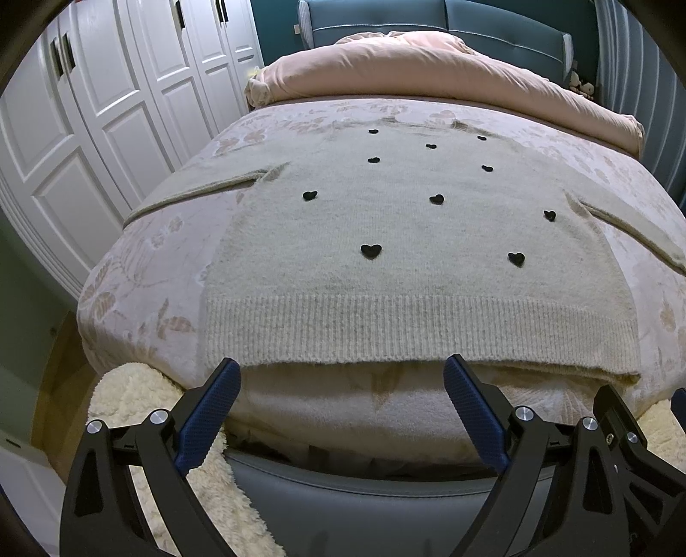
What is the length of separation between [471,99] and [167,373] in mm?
1011

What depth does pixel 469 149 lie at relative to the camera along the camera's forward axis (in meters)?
0.390

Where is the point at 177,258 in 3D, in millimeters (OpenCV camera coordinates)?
(-214, -35, 289)

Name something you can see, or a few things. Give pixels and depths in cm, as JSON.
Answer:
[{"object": "pink duvet", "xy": [429, 69], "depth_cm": 59.2}, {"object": "beige knit sweater", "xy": [412, 240], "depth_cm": 25.9}]

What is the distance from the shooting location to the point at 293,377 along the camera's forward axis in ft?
0.661

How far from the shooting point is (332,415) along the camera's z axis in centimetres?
19.0

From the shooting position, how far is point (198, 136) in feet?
3.756

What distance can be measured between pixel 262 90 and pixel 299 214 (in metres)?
0.747

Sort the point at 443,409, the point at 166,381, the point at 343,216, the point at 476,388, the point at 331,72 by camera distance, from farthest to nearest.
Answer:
the point at 331,72 > the point at 343,216 > the point at 166,381 > the point at 443,409 > the point at 476,388

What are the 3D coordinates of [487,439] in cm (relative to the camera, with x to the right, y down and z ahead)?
(4.6, 5.0, 6.6)

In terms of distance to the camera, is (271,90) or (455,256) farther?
(271,90)

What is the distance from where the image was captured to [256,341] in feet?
0.683

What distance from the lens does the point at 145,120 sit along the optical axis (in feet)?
2.484

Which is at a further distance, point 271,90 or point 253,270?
point 271,90

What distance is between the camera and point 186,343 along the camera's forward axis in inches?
8.72

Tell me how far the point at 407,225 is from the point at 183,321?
10.15 inches

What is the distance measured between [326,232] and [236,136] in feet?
1.581

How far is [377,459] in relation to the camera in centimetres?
20.6
